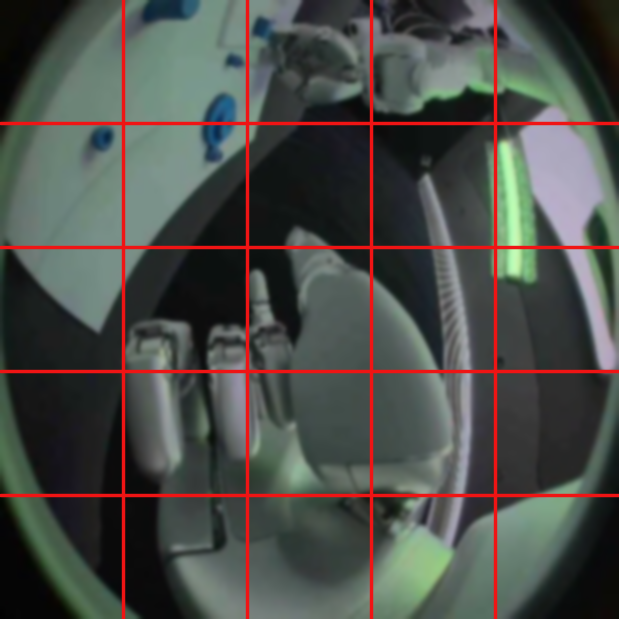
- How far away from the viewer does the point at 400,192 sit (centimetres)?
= 154.4
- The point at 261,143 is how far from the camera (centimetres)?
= 36.9
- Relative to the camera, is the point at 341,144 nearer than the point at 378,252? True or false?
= false
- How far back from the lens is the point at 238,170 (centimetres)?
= 33.6
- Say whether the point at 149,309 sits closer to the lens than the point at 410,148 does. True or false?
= true
